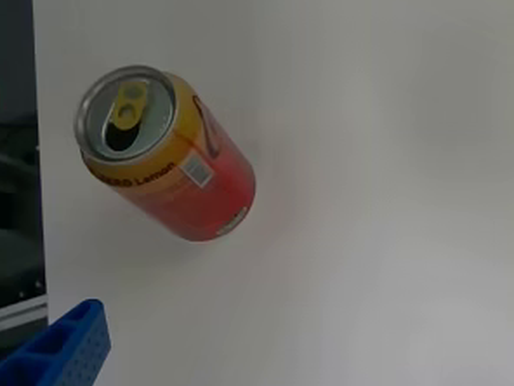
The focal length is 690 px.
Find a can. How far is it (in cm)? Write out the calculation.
Position in the image: (155, 141)
Endpoints: (132, 201), (202, 101)
Apparent size = sqrt((202 - 132)^2 + (201 - 101)^2) = 122 px
Actual size: about 6.3 cm
Depth = focal length * actual size / apparent size = 690 * 6.3 / 122 = 35.6 cm
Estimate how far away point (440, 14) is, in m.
0.494
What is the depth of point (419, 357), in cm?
39.1
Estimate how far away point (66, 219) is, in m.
0.456
